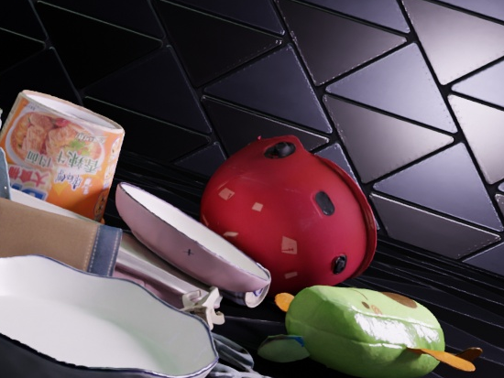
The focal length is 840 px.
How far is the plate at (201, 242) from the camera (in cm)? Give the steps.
Edge pixels: (115, 189), (267, 288)
Real size ~ 19.4 cm
Apparent size = sqrt((267 - 115)**2 + (288 - 189)**2) = 181 px
Distance = focal length * real size / apparent size = 840 * 19.4 / 181 = 90.0 cm
